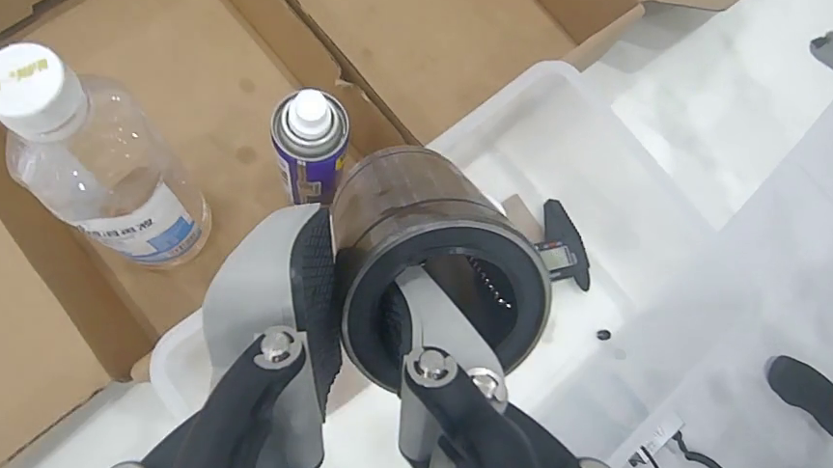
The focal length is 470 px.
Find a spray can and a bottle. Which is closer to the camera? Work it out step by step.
Spray can: at (310, 130), depth: about 25.1 cm
Bottle: at (87, 151), depth: about 18.7 cm
Comparison: 18.7 < 25.1
Closer: bottle
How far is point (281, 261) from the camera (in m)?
0.110
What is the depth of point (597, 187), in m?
0.324
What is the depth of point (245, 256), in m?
0.112
